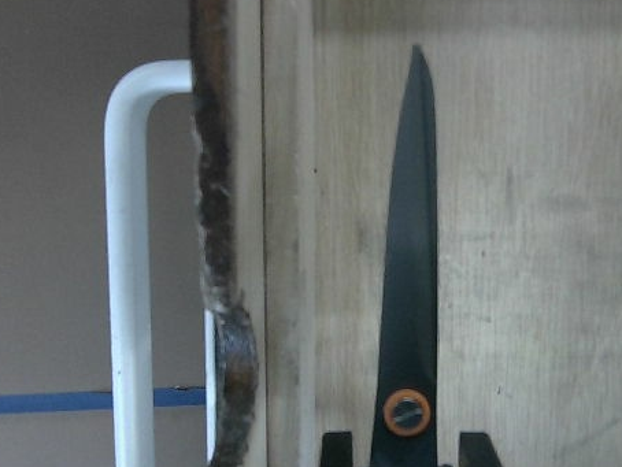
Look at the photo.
Q1. How far does the camera sit from the spot at (144, 177) (mm)?
A1. Maybe 192 mm.

Q2. How far does the camera sit from the spot at (456, 37) (mm)?
A2. Maybe 205 mm.

Q3. How far does the camera sit from the spot at (299, 86) (mm)?
A3. Maybe 182 mm.

Q4. How far does the camera sit from the spot at (2, 274) (mm)?
A4. Maybe 336 mm.

Q5. How far does the camera sit from the spot at (328, 299) (mm)?
A5. Maybe 219 mm.

Q6. How far does the camera sit from the spot at (265, 129) (mm)?
A6. Maybe 176 mm.

Q7. How far is the spot at (328, 299) to the spot at (144, 177) (mm)?
A7. Roughly 73 mm in a straight line.

